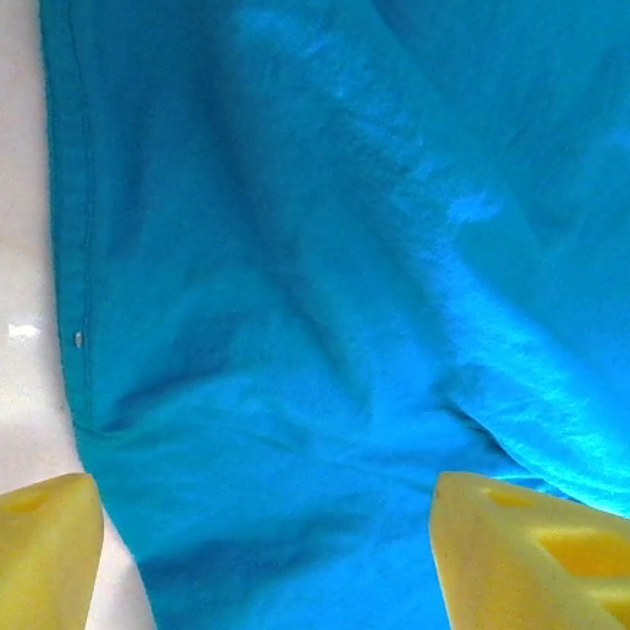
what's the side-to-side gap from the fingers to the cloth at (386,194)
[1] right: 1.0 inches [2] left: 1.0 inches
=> 1
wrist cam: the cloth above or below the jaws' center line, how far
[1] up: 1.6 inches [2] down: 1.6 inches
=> 1
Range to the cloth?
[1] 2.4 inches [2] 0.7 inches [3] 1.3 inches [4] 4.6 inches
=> 4
